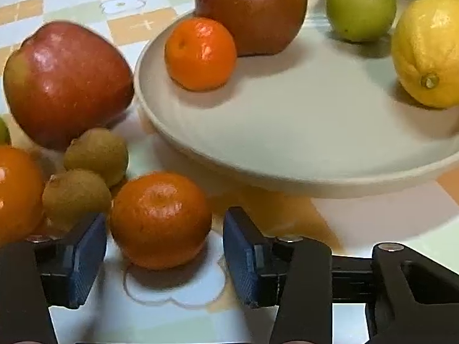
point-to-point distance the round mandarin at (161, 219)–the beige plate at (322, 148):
0.099 meters
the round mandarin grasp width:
0.032 meters
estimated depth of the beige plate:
0.201 meters
